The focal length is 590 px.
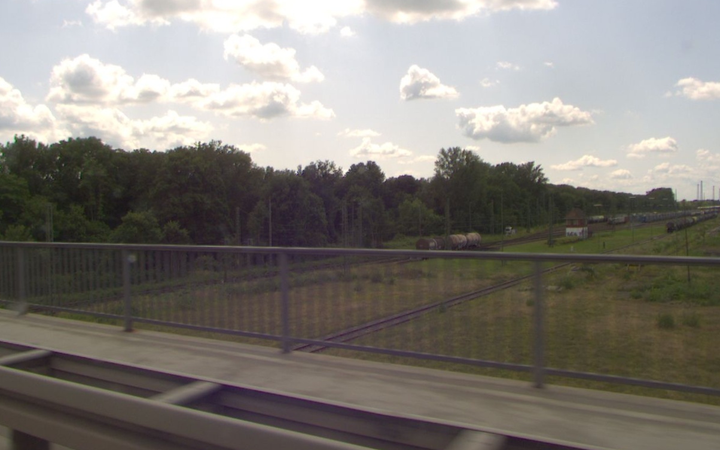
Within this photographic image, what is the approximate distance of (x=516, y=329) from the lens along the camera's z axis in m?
49.9

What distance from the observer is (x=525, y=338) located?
151ft

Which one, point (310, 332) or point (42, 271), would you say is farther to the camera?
point (310, 332)

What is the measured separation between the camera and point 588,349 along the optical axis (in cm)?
4257

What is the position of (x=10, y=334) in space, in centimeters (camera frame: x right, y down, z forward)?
(-420, 126, 674)

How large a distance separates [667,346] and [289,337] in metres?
27.4

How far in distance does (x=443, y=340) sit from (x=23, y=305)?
128ft

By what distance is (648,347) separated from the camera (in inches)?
1704

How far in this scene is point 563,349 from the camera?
42.5 meters

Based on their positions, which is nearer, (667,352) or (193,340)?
(667,352)

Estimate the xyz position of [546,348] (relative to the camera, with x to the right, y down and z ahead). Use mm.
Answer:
(13080, 8384, 42919)

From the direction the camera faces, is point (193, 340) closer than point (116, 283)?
No

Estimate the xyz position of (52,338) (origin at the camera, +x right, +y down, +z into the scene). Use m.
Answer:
(-3.56, 1.26, 6.53)

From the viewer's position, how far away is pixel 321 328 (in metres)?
50.1

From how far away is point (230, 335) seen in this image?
154 feet

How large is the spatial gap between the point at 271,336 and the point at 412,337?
11.2 meters

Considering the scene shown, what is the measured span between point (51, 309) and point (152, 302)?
7.03ft

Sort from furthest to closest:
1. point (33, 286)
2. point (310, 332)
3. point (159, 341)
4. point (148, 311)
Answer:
point (310, 332), point (159, 341), point (33, 286), point (148, 311)

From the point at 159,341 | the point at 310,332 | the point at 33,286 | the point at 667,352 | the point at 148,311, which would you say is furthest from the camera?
the point at 310,332

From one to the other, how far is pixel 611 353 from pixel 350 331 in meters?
20.2

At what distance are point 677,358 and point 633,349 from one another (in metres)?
3.02

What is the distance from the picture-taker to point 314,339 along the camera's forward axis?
155 feet

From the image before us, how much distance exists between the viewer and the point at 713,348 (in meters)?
42.6
